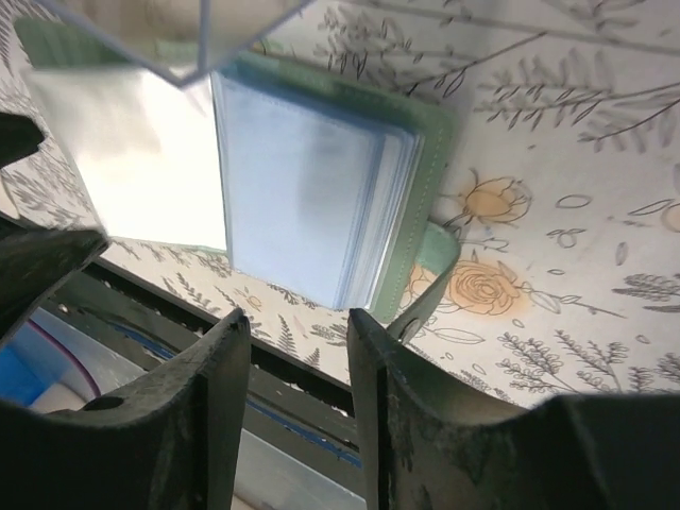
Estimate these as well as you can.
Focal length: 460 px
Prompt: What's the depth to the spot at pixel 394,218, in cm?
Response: ~16.3 cm

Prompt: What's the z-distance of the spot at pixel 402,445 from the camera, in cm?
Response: ~7.0 cm

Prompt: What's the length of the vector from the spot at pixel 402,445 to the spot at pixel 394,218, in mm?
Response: ~102 mm

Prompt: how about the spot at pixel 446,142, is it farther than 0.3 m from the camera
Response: no

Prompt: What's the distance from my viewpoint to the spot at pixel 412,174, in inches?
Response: ~5.8 in

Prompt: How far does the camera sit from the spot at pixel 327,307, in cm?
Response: ~20.4 cm

